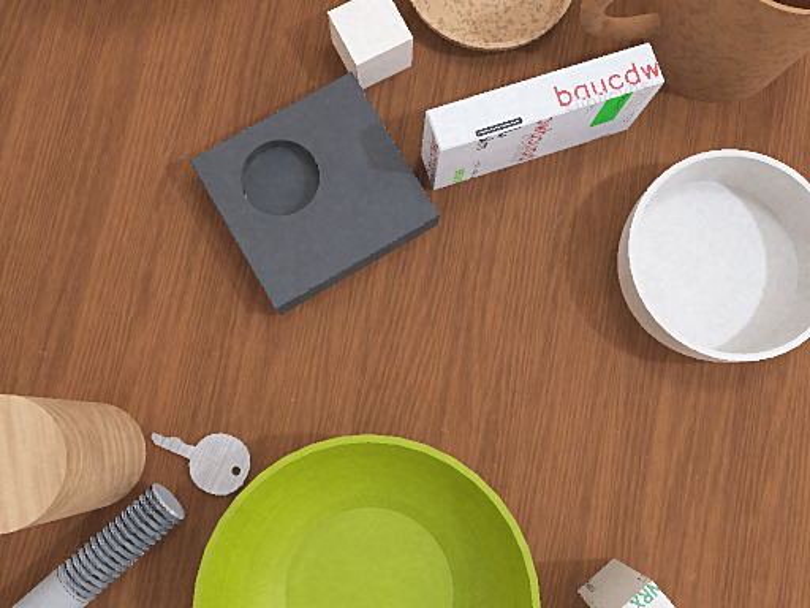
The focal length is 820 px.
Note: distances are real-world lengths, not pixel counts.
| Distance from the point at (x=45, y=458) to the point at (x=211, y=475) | 3.7 inches |
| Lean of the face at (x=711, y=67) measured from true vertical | 1° |
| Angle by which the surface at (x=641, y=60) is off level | 0° |
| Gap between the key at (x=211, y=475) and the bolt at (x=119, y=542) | 0.4 inches |
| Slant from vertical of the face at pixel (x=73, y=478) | 0° |
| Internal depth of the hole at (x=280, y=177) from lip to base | 0.3 inches |
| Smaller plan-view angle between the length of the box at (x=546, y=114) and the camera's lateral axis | 18° |
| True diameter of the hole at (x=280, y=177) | 1.4 inches |
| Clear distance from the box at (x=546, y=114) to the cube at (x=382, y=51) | 1.6 inches |
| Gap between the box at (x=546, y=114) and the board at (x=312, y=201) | 0.3 inches |
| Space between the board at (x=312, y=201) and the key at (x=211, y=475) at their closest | 2.3 inches |
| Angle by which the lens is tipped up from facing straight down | 9° |
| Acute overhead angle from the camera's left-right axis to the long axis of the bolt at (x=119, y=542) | 42° |
